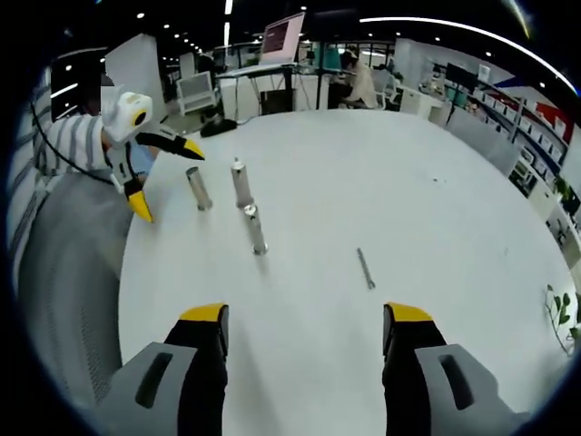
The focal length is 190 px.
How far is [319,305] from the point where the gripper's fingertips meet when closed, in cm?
5.3

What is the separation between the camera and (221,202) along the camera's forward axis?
27.1 centimetres

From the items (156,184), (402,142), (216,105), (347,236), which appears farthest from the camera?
(216,105)

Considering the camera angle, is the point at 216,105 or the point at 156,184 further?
the point at 216,105

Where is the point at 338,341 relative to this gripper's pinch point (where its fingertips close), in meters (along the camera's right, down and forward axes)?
(0.030, 0.047, 0.022)

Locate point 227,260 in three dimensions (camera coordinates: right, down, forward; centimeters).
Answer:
(-8.3, 4.4, 20.5)

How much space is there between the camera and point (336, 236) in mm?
230

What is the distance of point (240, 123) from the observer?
512 millimetres

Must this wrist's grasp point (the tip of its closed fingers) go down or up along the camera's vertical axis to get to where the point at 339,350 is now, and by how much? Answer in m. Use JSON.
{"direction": "down", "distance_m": 0.054}

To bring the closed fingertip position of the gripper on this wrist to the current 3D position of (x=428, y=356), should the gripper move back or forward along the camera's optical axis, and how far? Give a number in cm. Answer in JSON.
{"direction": "back", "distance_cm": 7.8}

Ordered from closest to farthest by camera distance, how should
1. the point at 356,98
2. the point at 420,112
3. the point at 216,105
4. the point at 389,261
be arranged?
1. the point at 389,261
2. the point at 356,98
3. the point at 216,105
4. the point at 420,112

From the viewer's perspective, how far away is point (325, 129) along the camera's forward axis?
0.477 meters

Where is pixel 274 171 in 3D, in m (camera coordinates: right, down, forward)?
(-0.045, -0.088, 0.326)

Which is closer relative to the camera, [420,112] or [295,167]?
[295,167]

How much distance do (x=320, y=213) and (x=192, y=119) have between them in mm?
3365

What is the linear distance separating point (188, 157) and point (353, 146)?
13.63 inches

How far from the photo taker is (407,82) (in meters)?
3.461

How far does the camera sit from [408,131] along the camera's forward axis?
0.539m

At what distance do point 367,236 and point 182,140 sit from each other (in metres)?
0.327

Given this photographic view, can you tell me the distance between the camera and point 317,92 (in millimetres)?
1636

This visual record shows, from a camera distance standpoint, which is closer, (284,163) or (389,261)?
(389,261)

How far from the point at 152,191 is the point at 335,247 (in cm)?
35.7

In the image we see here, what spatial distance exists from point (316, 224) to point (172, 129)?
0.964 ft

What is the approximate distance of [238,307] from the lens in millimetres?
168

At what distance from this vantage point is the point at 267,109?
1986 mm

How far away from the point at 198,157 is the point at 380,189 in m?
0.318

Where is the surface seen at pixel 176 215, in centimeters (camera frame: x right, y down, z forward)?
(-19.0, -0.9, 25.1)
